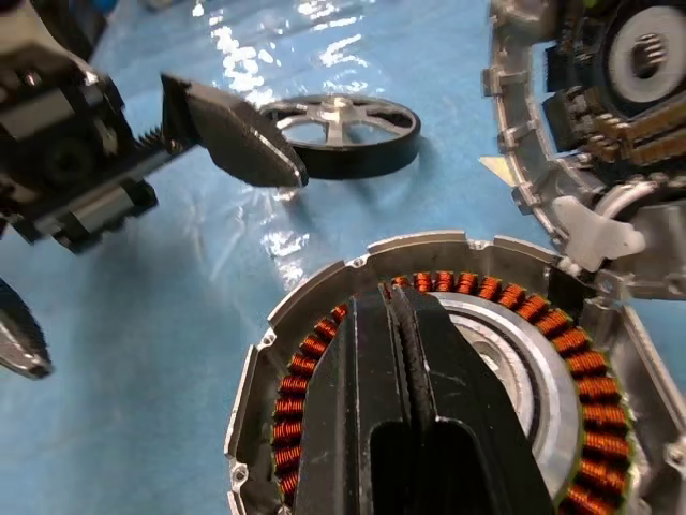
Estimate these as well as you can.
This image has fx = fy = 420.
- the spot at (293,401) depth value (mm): 108
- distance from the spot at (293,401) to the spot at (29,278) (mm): 203
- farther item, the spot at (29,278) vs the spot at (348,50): spot at (348,50)
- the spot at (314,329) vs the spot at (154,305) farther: spot at (154,305)
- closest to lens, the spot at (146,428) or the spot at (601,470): spot at (601,470)
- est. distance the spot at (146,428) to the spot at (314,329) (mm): 72
